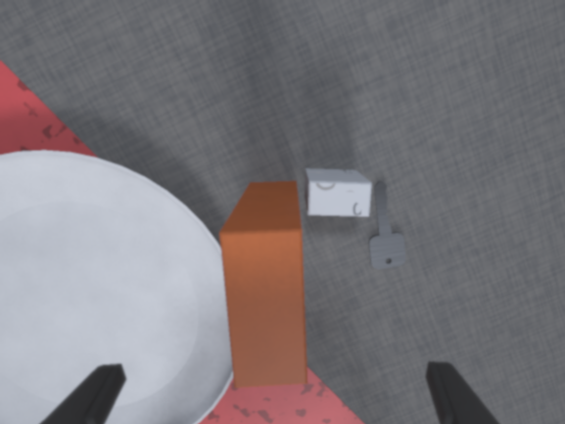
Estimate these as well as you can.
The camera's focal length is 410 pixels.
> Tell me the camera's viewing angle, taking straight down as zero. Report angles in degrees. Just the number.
13
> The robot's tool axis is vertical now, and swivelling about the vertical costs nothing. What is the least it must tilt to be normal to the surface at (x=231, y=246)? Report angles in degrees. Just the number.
0
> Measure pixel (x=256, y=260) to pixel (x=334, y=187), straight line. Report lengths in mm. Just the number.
72
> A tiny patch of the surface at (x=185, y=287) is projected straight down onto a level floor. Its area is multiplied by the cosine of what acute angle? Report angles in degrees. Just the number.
0
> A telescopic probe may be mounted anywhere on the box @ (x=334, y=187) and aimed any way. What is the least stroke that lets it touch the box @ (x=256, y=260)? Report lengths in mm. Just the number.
4
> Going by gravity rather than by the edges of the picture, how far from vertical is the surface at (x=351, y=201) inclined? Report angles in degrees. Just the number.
90
